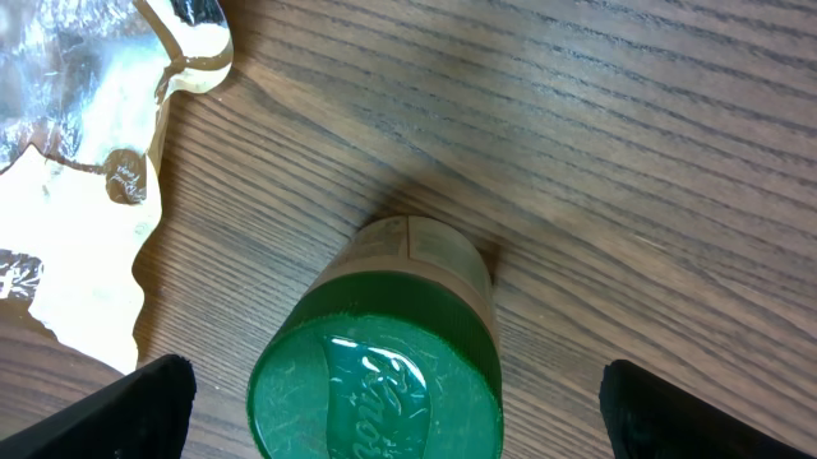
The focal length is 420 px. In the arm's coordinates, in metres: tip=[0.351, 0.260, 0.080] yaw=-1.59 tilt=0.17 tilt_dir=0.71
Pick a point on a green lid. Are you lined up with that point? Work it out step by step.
Green lid: at (375, 381)
Going straight down, the gripper lands at: (404, 376)
Error right in the image ≈ -0.007 m
Error up in the image ≈ -0.002 m
Image right, in the arm's axes = (cos(yaw), sin(yaw)) = (cos(-1.59), sin(-1.59)) = (-0.019, -1.000)
Image up, in the arm's axes = (-sin(yaw), cos(yaw)) = (1.000, -0.019)
Move = error right × image right + error up × image up = -0.007 × (-0.019, -1.000) + (-0.002) × (1.000, -0.019) = (-0.002, 0.007) m
New position = tip + move = (0.351, 0.260) + (-0.002, 0.007) = (0.349, 0.267) m
Length of the move = √((-0.002)² + 0.007²) = 0.007 m
Lined up (within 0.02 m)? 0.007 < 0.02, so yes
